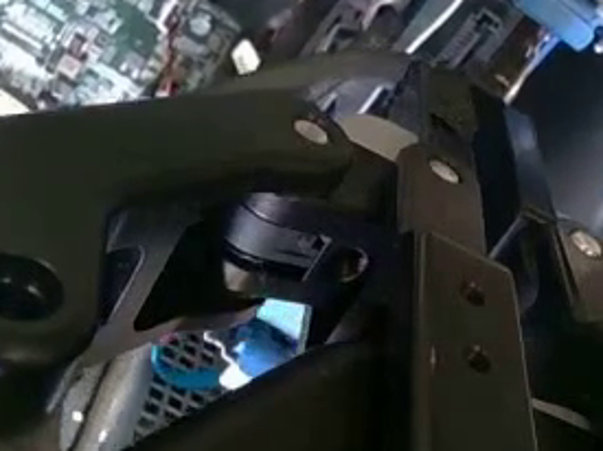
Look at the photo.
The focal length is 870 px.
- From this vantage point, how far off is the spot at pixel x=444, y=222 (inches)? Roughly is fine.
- 4 in, roughly.
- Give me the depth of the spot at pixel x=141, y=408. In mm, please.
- It's about 266 mm away.
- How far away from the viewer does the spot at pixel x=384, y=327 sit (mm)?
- Maybe 91 mm.
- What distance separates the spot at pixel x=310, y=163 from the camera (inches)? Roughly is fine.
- 4 in or so.
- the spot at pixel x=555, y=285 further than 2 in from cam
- yes
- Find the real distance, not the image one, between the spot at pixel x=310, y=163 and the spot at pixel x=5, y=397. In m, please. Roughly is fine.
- Straight line: 0.05 m.
